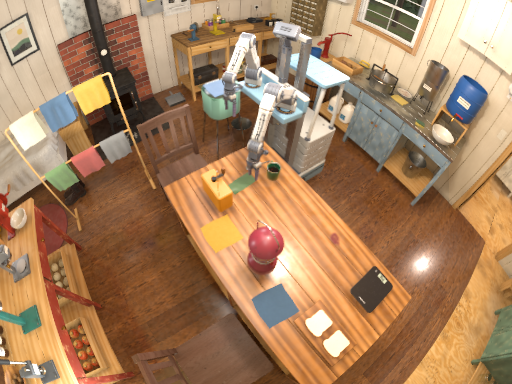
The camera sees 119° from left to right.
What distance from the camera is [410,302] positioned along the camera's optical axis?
1.77 m

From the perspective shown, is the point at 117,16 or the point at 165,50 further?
the point at 165,50

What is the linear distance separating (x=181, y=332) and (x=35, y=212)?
1406mm

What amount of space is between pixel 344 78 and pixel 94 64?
288.0 centimetres

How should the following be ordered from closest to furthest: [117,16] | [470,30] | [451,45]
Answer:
[470,30]
[451,45]
[117,16]

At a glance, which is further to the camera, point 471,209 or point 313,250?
point 471,209

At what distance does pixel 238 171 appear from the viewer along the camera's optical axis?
1.52 m

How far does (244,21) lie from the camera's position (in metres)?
3.12

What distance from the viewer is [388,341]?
1580 millimetres

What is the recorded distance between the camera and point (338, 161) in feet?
8.79

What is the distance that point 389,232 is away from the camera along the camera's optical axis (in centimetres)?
218.0

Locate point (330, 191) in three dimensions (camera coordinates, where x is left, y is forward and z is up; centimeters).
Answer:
(-75.8, 242.8, 0.5)

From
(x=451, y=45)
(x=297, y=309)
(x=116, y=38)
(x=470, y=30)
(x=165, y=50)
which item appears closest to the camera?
(x=297, y=309)

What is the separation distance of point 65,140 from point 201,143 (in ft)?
5.64

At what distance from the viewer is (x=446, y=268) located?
6.385 feet

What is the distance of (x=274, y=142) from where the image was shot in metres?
2.36

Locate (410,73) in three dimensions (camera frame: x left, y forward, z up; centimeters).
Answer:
(-173.2, 215.9, 132.9)

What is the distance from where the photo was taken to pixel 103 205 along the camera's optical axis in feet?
7.16

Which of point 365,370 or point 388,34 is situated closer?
point 365,370

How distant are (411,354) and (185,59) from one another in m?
4.48

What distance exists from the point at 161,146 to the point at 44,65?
1928 mm

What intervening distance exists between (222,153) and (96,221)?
4.985 ft

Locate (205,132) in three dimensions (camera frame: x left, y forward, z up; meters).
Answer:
(0.601, 2.832, 0.709)
